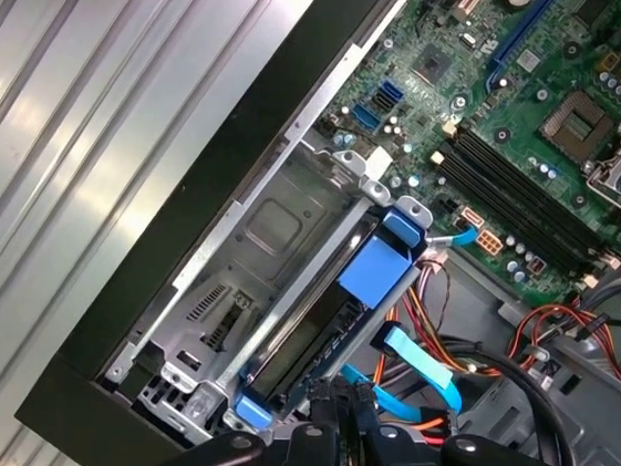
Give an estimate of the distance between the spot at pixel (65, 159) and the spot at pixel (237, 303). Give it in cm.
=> Straight line: 18.1 cm.
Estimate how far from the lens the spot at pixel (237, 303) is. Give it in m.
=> Estimated at 0.325 m.
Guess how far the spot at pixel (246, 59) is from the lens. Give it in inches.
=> I'd say 13.2 in.
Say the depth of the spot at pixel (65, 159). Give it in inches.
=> 13.6 in.
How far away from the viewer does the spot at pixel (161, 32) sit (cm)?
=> The spot at pixel (161, 32) sits about 33.6 cm away.
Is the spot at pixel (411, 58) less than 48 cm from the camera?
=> Yes
